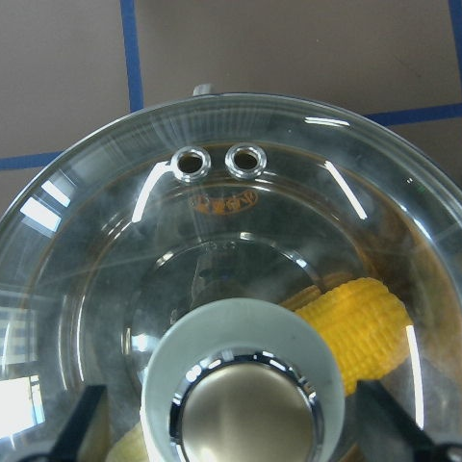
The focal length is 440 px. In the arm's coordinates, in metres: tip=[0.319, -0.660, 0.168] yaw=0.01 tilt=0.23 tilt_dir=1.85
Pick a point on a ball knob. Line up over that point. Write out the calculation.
Ball knob: at (247, 418)
Spot straight below the gripper: (229, 395)
Gap right in the image ≈ 0.005 m
Gap up in the image ≈ 0.002 m
Image right, in the arm's axes = (cos(yaw), sin(yaw)) = (cos(0.01), sin(0.01)) = (1.000, 0.010)
Image up, in the arm's axes = (-sin(yaw), cos(yaw)) = (-0.010, 1.000)
Move = gap right × image right + gap up × image up = 0.005 × (1.000, 0.010) + 0.002 × (-0.010, 1.000) = (0.005, 0.002) m
New position = tip + move = (0.319, -0.660) + (0.005, 0.002) = (0.324, -0.658) m
Distance to move = √(0.005² + 0.002²) = 0.005 m
Lined up before the move (within 0.02 m)? 0.005 < 0.02, so yes
